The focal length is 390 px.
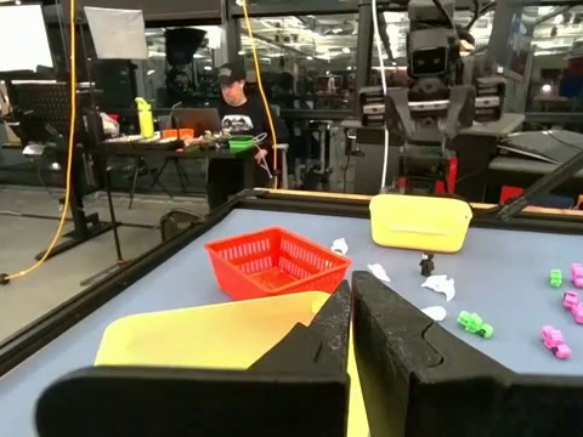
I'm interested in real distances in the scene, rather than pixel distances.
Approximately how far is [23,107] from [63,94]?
0.32 m

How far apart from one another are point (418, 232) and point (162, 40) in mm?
3652

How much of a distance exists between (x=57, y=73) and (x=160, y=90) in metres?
1.49

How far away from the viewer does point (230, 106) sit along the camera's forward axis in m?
2.58

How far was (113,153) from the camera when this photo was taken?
2.28m

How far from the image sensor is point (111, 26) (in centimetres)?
287.9

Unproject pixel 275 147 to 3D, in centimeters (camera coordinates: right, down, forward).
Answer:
(-10.6, -46.9, 261.3)

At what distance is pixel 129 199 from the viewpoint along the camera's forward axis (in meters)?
3.94

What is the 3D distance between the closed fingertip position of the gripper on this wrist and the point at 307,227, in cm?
59.8

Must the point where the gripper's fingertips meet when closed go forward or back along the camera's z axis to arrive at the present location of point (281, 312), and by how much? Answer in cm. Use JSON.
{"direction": "forward", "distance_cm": 23.2}

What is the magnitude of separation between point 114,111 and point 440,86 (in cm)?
260.3

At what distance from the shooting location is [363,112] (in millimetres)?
543

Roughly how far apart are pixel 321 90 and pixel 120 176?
2.13 meters

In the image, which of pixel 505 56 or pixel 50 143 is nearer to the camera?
pixel 505 56

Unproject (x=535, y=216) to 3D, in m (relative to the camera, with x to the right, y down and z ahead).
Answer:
(0.452, -0.003, 0.711)

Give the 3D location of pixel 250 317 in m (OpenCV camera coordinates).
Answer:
(-0.034, 0.084, 0.335)

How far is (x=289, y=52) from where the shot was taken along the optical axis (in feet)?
11.55

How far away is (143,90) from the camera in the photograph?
352.4 centimetres

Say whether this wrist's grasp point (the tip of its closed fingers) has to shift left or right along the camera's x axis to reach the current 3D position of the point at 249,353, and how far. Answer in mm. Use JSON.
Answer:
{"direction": "left", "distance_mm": 50}

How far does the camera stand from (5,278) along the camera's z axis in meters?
2.33

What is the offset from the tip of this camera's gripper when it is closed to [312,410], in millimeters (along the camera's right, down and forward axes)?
(-12, -3, -74)

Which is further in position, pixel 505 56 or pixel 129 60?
pixel 129 60

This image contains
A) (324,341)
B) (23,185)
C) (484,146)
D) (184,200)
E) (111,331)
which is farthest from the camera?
(23,185)

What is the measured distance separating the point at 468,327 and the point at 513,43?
0.97 m

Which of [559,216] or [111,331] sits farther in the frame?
[559,216]

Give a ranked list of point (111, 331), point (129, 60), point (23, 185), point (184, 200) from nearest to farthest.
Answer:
point (111, 331)
point (129, 60)
point (184, 200)
point (23, 185)

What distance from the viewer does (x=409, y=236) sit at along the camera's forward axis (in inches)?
23.54
